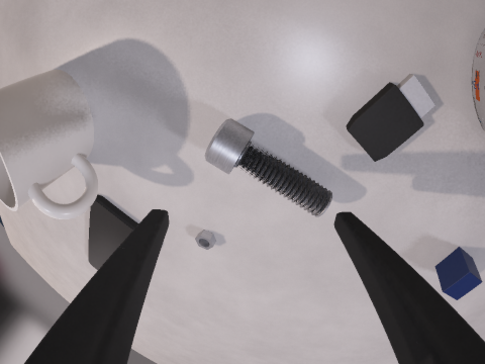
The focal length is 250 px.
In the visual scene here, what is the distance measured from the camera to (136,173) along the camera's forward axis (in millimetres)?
170

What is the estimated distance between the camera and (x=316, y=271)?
6.71 inches

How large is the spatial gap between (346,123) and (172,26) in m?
0.101

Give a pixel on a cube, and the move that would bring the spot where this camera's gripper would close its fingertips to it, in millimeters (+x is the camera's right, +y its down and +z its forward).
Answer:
[458,274], offset (138, 46, 18)

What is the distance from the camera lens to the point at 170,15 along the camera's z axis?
4.16 inches

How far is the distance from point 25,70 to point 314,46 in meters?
0.240

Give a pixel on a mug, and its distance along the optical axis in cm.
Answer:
[35, 141], 11.1 cm

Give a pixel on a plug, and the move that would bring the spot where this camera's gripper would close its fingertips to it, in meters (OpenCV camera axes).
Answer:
(390, 117), offset (0.062, -0.043, 0.001)

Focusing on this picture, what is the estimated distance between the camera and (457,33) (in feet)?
0.230

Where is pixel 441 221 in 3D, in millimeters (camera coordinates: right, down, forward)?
(125, 24, 120)

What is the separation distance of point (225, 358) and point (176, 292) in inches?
7.87

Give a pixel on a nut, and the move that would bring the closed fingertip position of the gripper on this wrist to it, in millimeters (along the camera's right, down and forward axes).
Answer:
(206,236), offset (-30, 24, 79)

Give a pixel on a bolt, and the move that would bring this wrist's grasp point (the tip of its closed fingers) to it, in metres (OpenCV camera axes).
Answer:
(268, 168), offset (0.008, -0.021, 0.024)

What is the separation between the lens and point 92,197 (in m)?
0.145

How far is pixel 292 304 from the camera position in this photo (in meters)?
0.201

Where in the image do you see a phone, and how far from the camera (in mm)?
[106,230], 212 mm

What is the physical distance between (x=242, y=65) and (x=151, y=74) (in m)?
0.053

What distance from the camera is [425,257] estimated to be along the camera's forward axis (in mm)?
137

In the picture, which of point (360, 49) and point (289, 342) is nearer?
point (360, 49)

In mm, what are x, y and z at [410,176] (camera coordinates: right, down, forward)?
(91, -3, 115)

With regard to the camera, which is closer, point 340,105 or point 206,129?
point 340,105

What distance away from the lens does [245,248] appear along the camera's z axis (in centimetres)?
17.7

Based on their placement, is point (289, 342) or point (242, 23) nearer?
point (242, 23)
